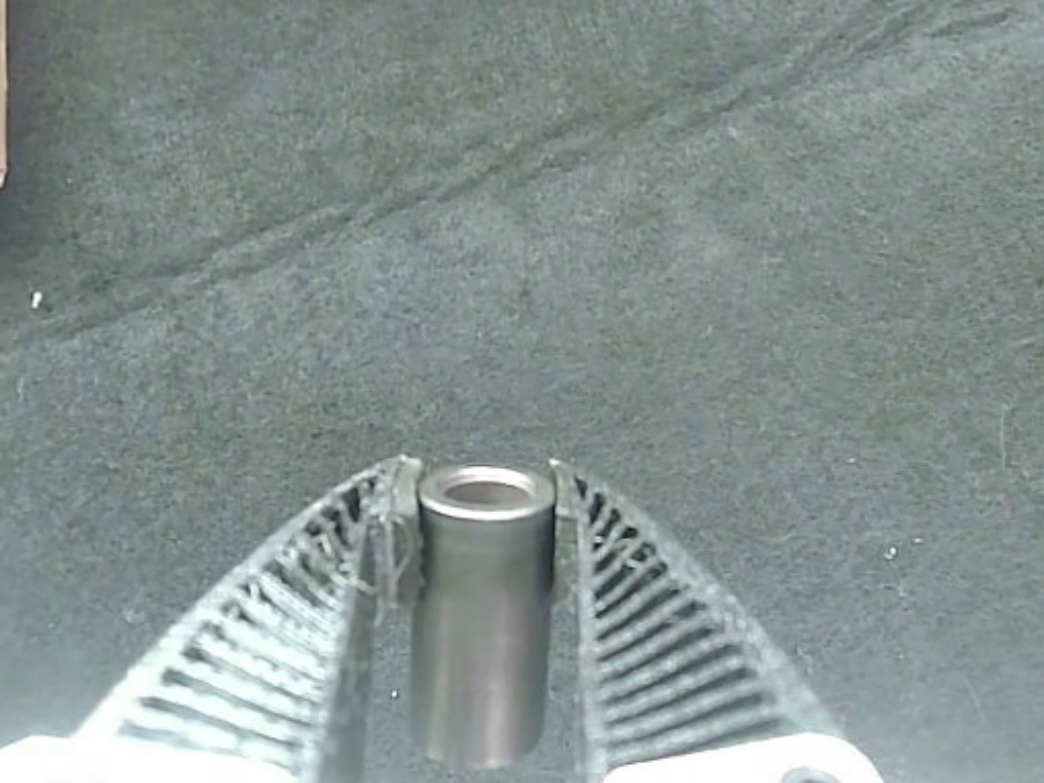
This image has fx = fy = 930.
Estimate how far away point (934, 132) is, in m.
0.203
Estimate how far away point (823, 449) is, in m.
0.196
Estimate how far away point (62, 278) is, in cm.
24.0
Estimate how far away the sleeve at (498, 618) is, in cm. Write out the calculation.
True span: about 1.8 cm
Endpoints: (414, 615), (549, 621)
Span in the image = sqrt((549 - 414)^2 + (621 - 615)^2) = 135 px
Distance = focal length * true span / span in the image = 930 * 1.8 / 135 = 12.4 cm
